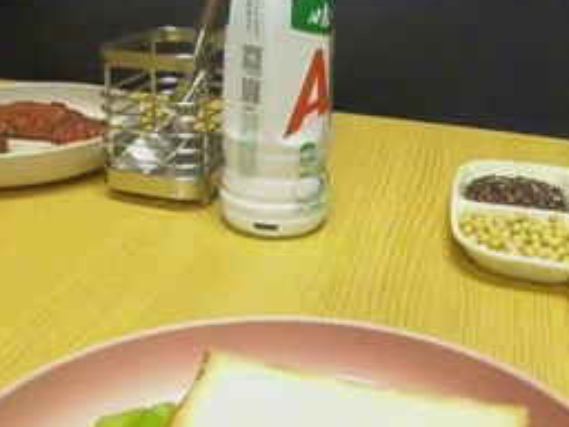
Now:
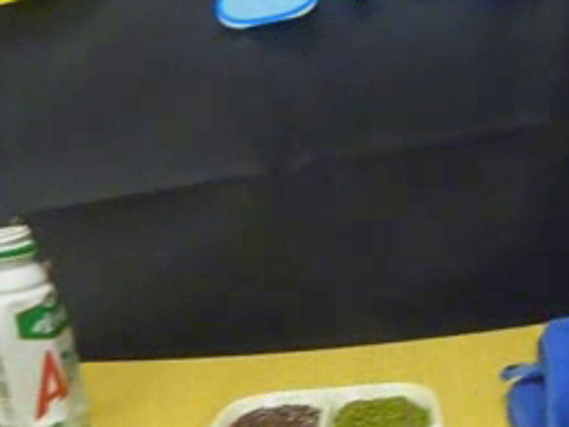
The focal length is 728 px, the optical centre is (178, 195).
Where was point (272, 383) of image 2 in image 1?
[499, 153]
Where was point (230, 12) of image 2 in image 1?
out of view
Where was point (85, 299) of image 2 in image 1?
hidden
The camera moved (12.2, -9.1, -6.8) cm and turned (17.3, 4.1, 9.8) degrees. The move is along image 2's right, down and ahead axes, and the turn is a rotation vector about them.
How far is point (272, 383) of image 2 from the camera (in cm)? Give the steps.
In image 1: (499, 153)
Lens distortion: too large to triangulate
Depth ~ 58.6 cm
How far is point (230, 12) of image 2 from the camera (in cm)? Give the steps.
In image 1: out of view, so can't triangulate
Depth ~ 78.6 cm
